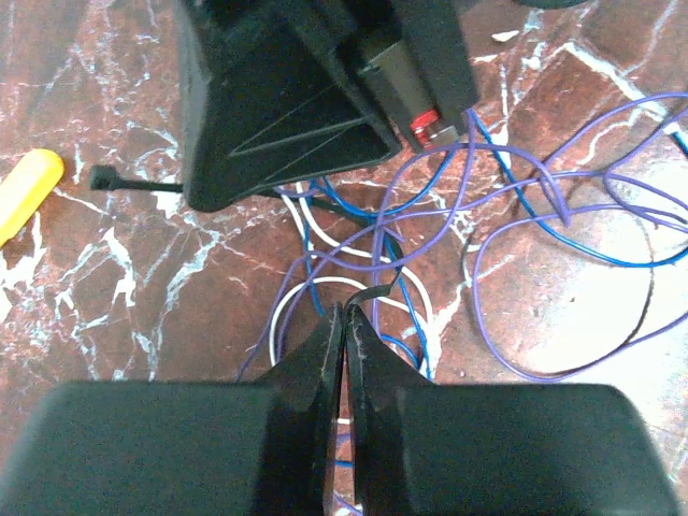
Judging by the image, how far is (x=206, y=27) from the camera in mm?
80

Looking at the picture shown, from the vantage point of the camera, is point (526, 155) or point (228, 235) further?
point (228, 235)

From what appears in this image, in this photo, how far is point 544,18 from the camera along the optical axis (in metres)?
0.185

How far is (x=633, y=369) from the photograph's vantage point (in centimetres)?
17.3

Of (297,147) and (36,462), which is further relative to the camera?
(297,147)

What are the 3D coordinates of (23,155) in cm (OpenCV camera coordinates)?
(-17.8, -5.7, 23.0)

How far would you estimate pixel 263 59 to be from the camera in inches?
3.94

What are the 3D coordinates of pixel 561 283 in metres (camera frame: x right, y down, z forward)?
(0.093, 0.010, 0.179)

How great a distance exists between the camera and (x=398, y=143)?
0.128 meters

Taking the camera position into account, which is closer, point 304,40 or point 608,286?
point 304,40

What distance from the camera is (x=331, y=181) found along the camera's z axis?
0.199 m

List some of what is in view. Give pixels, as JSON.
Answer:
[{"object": "wires", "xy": [559, 210]}]

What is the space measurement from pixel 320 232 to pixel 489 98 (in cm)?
9.8

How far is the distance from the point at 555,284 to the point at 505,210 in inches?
1.50

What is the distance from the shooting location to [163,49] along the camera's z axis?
0.217 metres

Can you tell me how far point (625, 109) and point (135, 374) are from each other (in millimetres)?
259

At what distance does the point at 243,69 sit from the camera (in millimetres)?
100

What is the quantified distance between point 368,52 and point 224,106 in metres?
0.042
